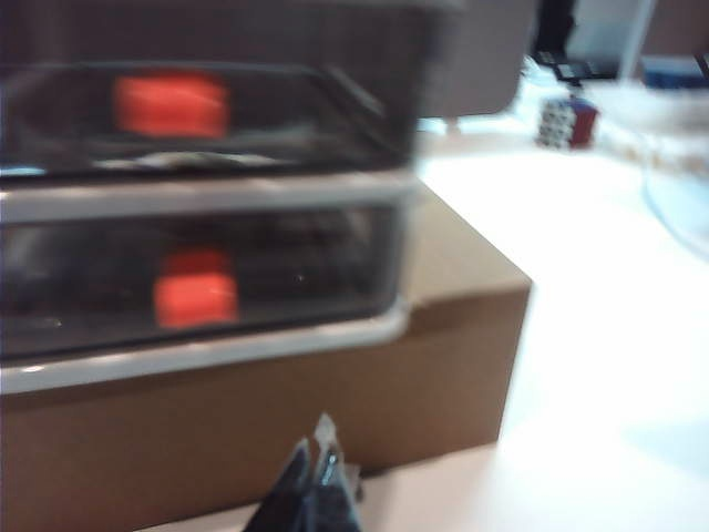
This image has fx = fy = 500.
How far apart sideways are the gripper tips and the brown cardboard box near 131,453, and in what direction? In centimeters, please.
7.6 cm to the left

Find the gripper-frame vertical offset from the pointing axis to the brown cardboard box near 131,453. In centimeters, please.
7.0 cm down

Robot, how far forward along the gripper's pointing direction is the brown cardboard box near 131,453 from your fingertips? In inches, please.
2.5 in

